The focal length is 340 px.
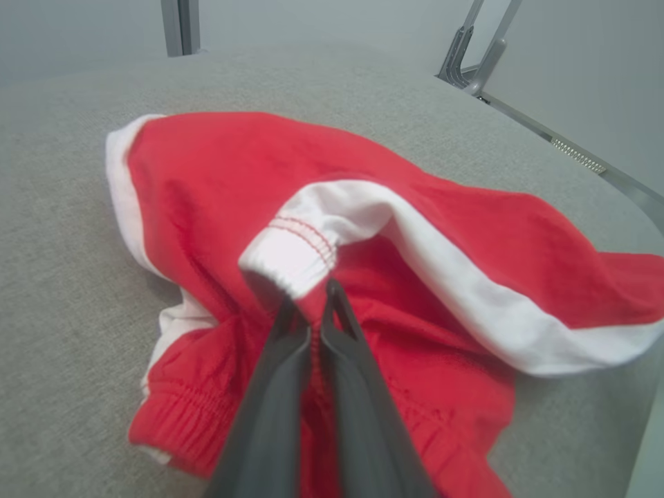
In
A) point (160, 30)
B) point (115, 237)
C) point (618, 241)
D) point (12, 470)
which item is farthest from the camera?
point (160, 30)

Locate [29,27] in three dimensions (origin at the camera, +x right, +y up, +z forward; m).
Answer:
(-0.403, 0.297, 0.426)

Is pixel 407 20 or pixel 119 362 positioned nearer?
pixel 119 362

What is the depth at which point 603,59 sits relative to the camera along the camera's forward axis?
0.817 metres

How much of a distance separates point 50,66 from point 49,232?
1.659 ft

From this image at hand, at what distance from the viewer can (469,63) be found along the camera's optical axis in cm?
113.8

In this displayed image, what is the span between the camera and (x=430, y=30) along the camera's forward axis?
0.996m

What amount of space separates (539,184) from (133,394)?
13.12 inches

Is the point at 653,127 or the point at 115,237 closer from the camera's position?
the point at 115,237

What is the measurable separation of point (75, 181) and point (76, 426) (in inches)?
4.72

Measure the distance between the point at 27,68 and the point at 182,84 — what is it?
0.398 meters

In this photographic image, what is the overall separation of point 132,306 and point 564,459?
209mm

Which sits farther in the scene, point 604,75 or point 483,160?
point 604,75

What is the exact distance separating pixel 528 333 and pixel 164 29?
0.680 metres

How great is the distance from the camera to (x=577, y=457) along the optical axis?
0.159 m

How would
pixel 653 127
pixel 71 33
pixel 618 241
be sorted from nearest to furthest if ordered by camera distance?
1. pixel 618 241
2. pixel 71 33
3. pixel 653 127

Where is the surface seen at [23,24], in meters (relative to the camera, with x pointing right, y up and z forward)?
(-0.406, 0.298, 0.420)

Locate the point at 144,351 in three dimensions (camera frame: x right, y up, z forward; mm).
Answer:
(-71, -39, 125)

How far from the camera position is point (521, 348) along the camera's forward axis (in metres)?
0.127

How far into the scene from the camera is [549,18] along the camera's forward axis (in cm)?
86.6

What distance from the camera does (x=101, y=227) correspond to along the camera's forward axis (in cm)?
15.3

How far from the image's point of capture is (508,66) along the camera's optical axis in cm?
99.3

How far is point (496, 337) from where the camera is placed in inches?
4.93
